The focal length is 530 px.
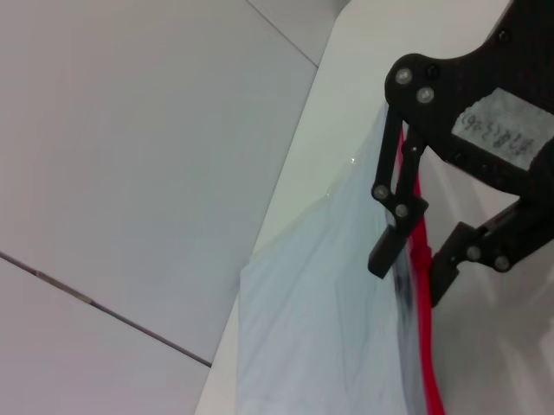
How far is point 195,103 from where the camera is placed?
0.512 meters

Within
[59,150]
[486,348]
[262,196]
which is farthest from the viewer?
[262,196]

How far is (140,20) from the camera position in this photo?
0.482 meters

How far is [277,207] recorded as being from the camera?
55.5 centimetres

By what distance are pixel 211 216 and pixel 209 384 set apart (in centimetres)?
15.1

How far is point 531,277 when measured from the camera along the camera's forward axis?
27.4 cm

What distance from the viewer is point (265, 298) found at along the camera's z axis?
463mm

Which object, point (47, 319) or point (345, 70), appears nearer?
point (47, 319)

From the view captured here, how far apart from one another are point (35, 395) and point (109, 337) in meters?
0.064

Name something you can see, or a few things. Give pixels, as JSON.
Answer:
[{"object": "zipper", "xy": [424, 347]}]

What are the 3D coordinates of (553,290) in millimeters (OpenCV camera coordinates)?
(139, 40, 262)

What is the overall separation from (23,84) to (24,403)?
223 millimetres

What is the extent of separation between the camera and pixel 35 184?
380mm

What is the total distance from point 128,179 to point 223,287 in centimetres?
13.6

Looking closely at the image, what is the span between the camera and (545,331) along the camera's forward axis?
251 millimetres

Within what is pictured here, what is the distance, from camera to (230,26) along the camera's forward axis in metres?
0.577

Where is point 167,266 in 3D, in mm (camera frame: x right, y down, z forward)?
(-89, 49, 453)

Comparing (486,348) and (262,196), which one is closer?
(486,348)
